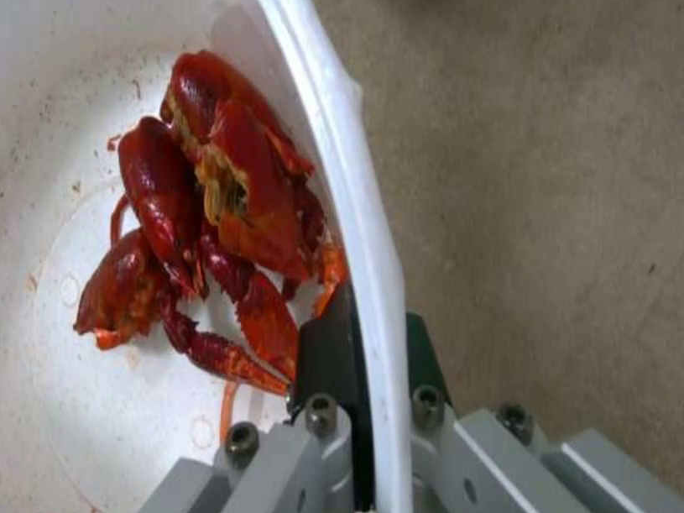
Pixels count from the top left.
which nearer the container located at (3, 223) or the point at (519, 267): container located at (3, 223)
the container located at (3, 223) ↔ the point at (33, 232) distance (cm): 1.2
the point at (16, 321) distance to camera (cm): 18.4
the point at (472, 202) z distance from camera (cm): 69.8
